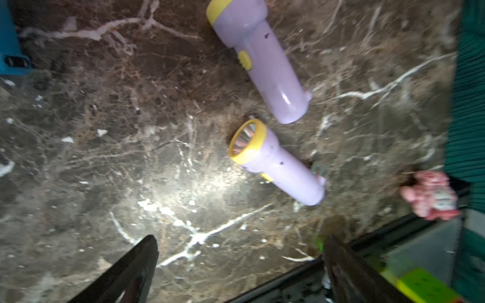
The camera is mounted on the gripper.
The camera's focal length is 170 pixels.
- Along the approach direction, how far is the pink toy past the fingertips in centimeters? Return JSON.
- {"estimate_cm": 13.0}
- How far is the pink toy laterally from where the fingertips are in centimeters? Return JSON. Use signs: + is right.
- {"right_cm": 28.7}
